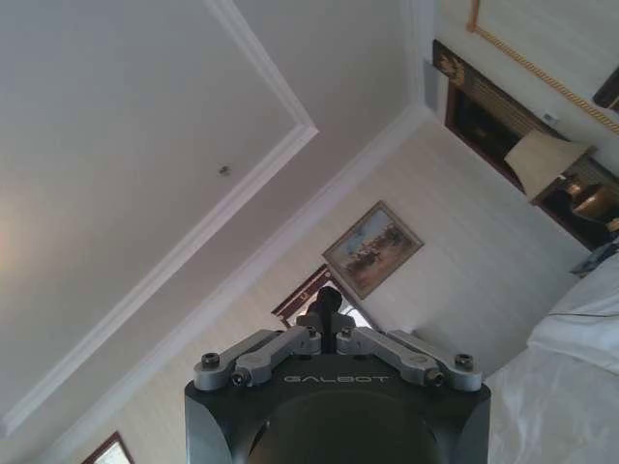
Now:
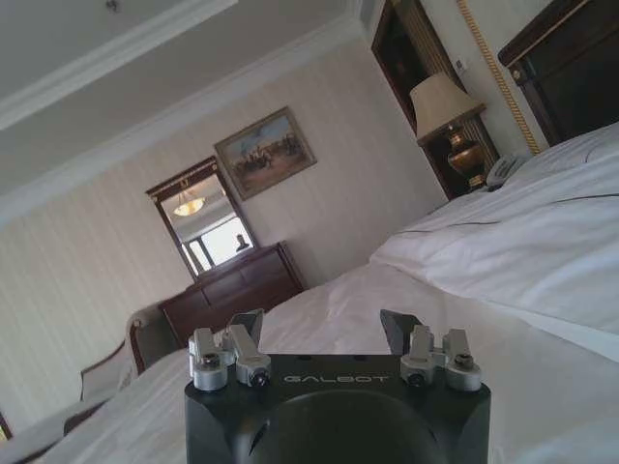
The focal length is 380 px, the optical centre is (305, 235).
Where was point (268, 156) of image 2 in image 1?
[374, 250]
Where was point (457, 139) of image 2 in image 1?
[576, 188]
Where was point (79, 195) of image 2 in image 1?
[217, 328]
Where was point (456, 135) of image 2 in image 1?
[572, 184]
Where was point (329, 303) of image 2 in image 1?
[510, 411]
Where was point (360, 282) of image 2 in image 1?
[540, 384]
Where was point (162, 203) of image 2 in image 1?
[288, 319]
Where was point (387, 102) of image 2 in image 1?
[478, 168]
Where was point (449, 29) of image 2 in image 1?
[525, 90]
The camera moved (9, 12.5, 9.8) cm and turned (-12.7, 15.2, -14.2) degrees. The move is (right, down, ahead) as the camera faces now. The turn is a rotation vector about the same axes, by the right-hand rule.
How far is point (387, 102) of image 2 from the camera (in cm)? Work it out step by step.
Match in image 1: (478, 168)
Lens distortion: small
Corrected for the turn = (478, 168) rotated by (12.7, -15.2, 14.2) degrees = (394, 119)
Shift in y = 119 − 102 = 17 px
Pixels from centre = 119 − 235 = -116 px
Depth = (focal length × move down − pixels from centre × move ahead) ÷ shift = (380 × 12.5 − (-116) × 9.8) ÷ 17 = (4750 − (-1136.8)) ÷ 17 = 5886.8 ÷ 17 = 346.3 cm
